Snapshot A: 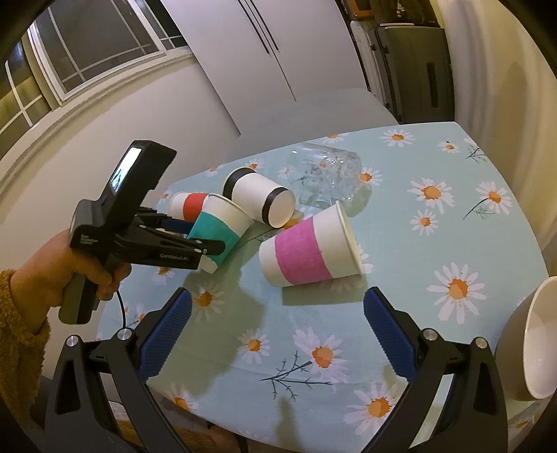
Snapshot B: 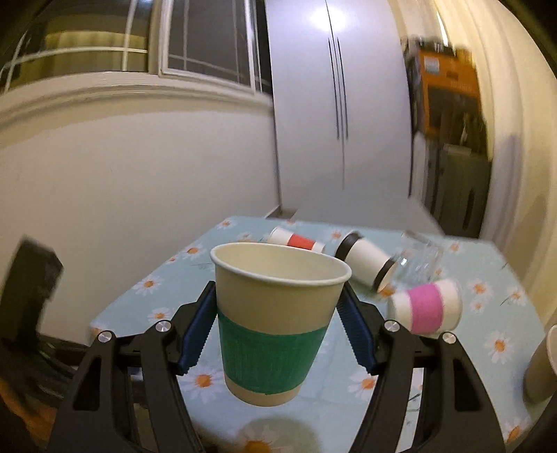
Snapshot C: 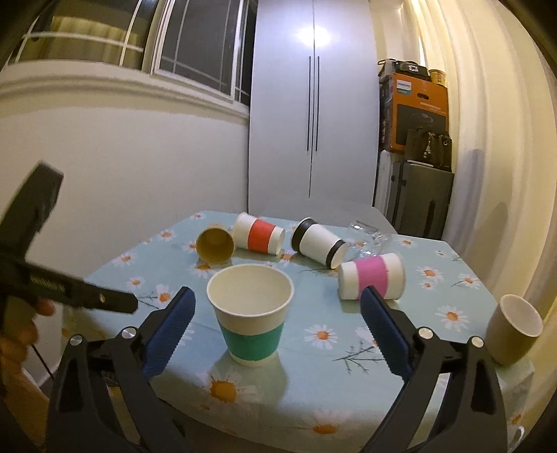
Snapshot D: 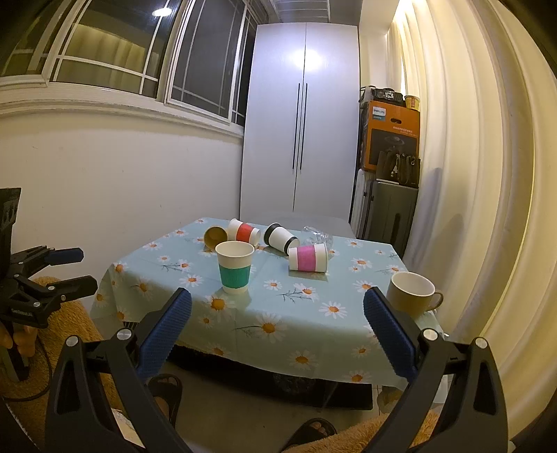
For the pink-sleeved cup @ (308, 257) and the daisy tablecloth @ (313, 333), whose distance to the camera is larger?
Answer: The pink-sleeved cup.
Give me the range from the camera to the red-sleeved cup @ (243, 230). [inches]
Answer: 25.1 inches.
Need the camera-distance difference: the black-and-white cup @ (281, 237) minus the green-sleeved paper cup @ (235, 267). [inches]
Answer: 8.7 inches.
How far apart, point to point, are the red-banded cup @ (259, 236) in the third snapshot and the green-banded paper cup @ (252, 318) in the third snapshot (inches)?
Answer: 10.3 inches.
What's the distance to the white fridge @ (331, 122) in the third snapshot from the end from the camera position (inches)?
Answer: 53.0 inches.
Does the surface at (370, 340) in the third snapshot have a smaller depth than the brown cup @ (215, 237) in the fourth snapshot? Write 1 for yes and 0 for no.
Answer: 1
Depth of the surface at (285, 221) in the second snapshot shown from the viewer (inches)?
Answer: 22.8 inches.
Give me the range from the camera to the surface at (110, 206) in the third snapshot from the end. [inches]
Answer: 20.6 inches.
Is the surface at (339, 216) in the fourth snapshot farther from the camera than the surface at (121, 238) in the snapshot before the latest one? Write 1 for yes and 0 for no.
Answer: 1
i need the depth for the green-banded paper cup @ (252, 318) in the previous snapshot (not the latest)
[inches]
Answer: 5.9 inches.
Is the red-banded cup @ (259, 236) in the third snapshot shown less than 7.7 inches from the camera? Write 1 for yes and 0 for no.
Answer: 0
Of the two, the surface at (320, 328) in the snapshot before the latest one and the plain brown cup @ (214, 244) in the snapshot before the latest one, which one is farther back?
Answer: The plain brown cup @ (214, 244) in the snapshot before the latest one.
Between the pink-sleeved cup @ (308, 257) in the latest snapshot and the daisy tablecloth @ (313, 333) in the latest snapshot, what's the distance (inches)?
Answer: 7.9 inches.
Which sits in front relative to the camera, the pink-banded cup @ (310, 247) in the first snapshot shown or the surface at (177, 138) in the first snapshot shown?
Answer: The pink-banded cup @ (310, 247) in the first snapshot shown.
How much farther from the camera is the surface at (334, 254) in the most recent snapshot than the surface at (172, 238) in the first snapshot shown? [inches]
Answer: 17.6 inches.
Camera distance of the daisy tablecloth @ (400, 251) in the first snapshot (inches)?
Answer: 8.0 inches.
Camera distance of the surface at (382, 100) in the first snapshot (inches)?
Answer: 38.0 inches.
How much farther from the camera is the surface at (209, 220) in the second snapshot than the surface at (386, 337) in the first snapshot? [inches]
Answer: 37.0 inches.
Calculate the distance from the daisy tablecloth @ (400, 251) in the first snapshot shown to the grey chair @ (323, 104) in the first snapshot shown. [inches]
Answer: 24.9 inches.
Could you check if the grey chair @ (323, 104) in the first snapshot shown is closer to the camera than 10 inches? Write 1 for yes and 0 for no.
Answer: 0
